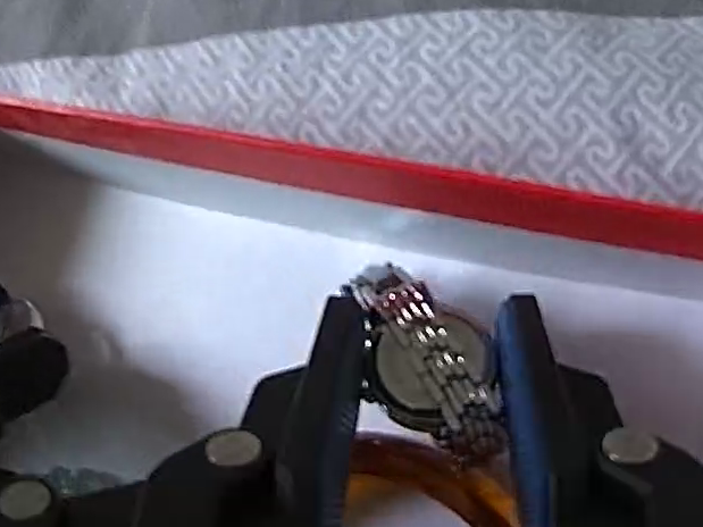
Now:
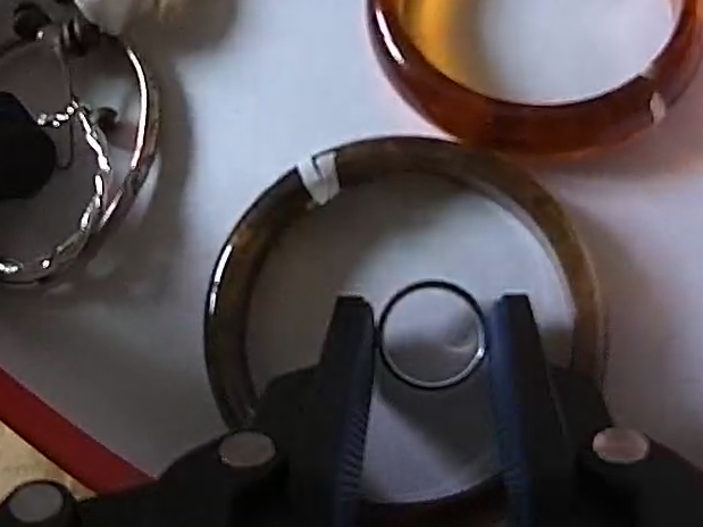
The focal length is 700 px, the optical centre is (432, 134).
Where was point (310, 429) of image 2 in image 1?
on the gripper
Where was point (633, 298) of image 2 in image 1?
out of view
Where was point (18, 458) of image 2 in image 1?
out of view
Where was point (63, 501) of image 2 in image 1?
on the gripper
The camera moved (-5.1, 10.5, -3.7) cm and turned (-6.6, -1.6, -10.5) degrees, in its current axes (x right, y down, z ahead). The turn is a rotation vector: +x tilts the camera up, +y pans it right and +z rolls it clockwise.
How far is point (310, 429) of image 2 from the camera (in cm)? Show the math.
Match in image 1: it moves with the camera, so can't triangulate
Depth ~ 8.3 cm
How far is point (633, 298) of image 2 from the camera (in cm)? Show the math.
Match in image 1: out of view, so can't triangulate
Depth ~ 12.6 cm
